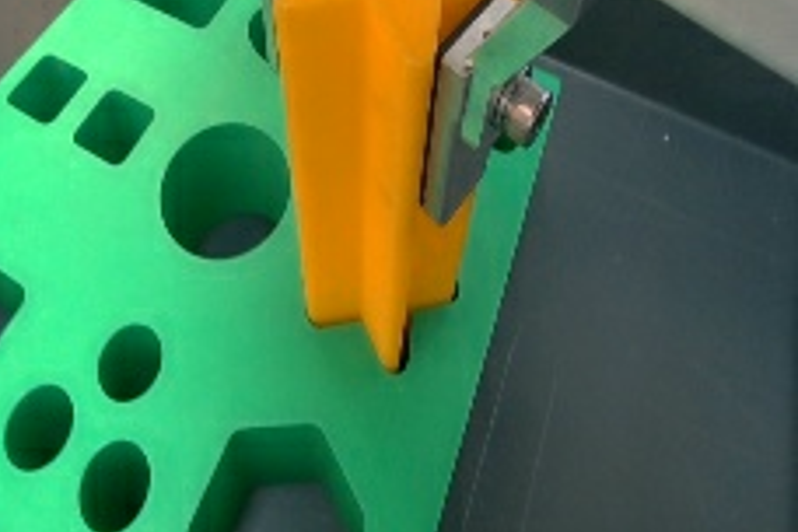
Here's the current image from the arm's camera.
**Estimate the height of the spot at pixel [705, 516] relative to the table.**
Approx. 0.0 centimetres

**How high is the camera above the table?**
Approx. 22.6 centimetres

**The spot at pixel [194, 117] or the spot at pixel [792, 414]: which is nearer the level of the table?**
The spot at pixel [792, 414]

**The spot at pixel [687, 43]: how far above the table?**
Approx. 3.1 centimetres

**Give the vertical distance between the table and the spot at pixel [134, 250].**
Approx. 4.9 centimetres

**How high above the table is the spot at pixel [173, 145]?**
Approx. 4.9 centimetres

